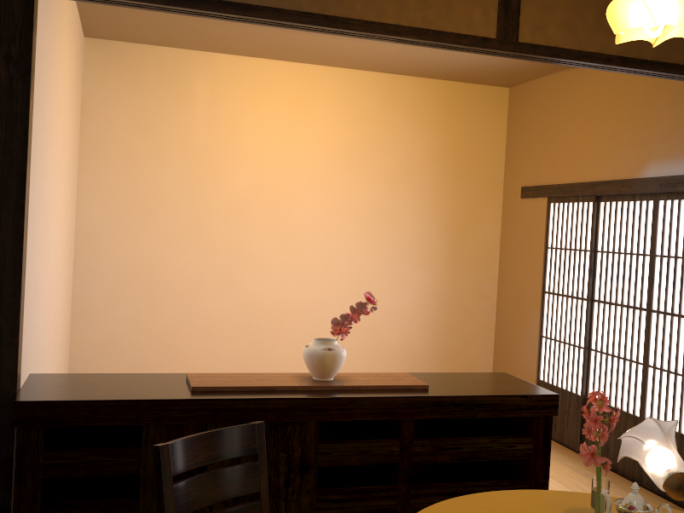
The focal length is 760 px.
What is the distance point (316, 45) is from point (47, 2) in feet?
9.15

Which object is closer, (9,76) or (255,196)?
(9,76)

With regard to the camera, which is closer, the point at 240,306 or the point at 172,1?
the point at 172,1

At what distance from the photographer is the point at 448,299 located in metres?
7.08

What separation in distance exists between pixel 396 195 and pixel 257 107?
1.48 m

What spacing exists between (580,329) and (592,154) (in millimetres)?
1366

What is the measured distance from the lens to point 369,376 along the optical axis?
3.36 metres

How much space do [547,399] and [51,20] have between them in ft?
9.51

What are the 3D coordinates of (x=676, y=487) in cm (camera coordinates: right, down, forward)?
(81, 56, 183)

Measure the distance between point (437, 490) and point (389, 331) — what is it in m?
3.79

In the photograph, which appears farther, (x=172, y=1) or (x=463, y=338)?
(x=463, y=338)

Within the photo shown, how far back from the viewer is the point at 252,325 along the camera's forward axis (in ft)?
21.6

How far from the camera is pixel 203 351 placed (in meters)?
6.48

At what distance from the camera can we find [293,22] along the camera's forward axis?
9.77 ft

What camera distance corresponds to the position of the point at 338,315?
6.80m

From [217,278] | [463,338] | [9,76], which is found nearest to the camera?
[9,76]

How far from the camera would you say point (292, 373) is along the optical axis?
3.32m

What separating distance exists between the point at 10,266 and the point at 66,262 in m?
2.71

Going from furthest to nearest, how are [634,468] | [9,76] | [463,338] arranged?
1. [463,338]
2. [634,468]
3. [9,76]

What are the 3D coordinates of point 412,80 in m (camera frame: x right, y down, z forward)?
(0.64, -1.61, 6.88)

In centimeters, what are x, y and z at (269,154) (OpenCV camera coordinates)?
(-62, -88, 655)

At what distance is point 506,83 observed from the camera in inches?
273

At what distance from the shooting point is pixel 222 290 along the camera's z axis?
21.3ft
